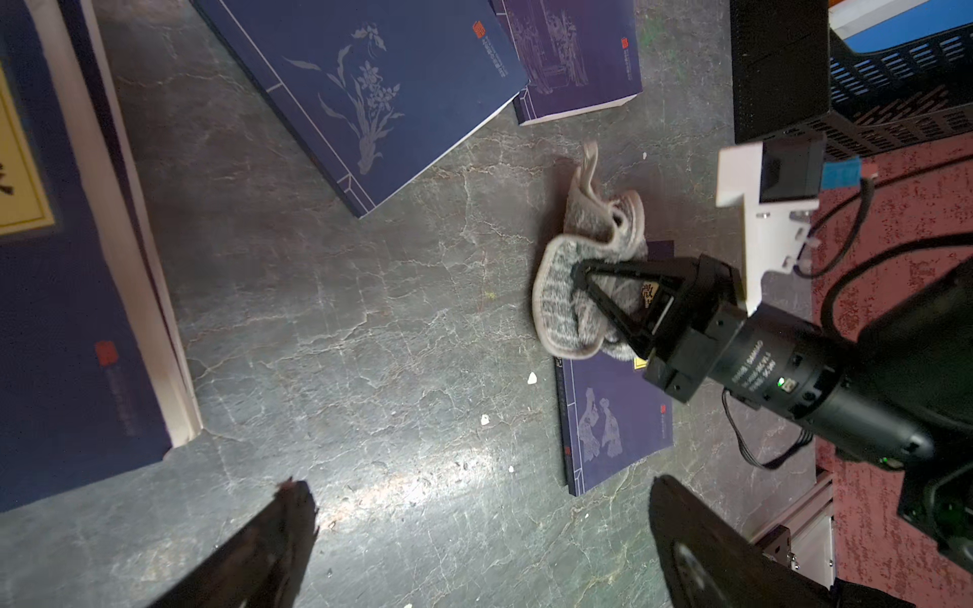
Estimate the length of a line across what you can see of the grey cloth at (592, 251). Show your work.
Physical size ≈ 6.9 cm
Opposite edges: (546, 246), (645, 257)
Apparent size = √((645 − 546)² + (257 − 246)²) = 100 px
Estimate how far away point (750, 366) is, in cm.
20.3
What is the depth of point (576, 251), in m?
0.254
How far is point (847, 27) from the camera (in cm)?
37.1
